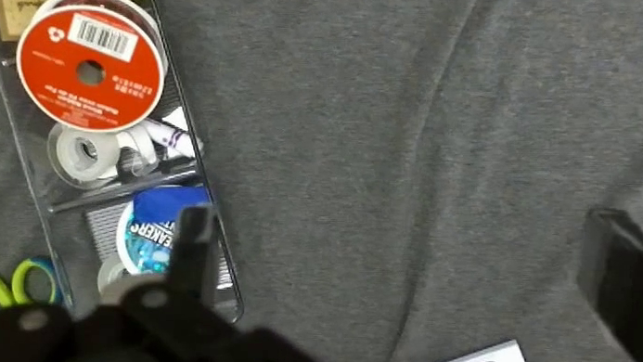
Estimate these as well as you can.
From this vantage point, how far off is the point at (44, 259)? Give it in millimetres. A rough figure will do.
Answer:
539 millimeters
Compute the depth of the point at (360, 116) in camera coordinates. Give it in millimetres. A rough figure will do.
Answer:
513 millimeters
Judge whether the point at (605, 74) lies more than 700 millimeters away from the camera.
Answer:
nope
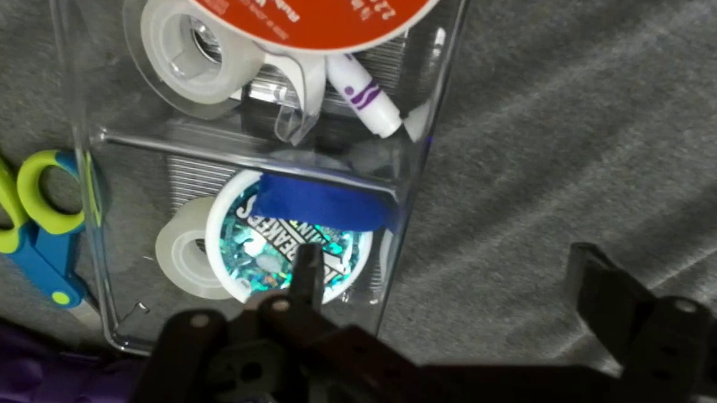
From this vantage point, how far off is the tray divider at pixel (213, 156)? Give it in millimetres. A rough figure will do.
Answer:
194 millimeters
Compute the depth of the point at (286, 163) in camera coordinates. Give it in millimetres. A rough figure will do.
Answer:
185 millimeters
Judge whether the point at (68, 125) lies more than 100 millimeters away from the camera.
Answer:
yep
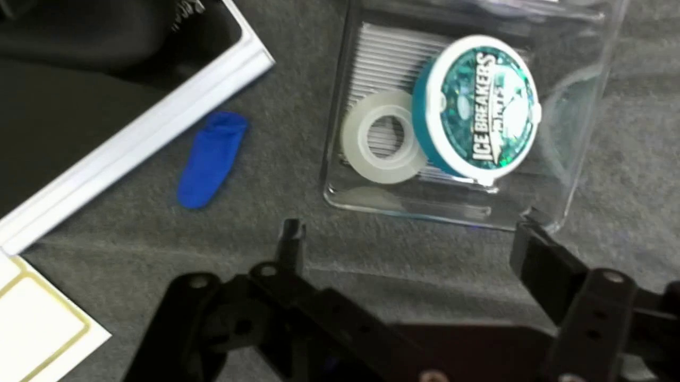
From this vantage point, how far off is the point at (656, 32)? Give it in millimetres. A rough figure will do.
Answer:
249 millimeters
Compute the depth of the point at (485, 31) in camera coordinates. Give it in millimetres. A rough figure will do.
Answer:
242 millimeters
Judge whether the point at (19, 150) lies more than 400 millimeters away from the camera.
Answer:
nope
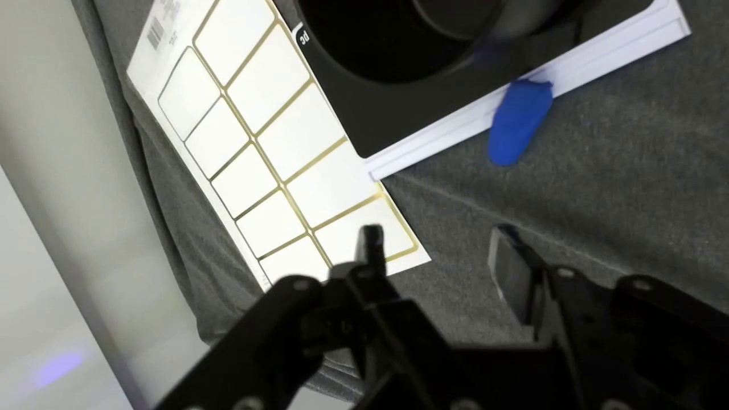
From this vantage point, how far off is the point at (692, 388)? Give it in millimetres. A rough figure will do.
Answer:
102 millimeters
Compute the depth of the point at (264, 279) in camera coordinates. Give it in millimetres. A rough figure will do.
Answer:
479 millimeters
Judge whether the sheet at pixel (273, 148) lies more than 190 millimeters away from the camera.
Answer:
yep
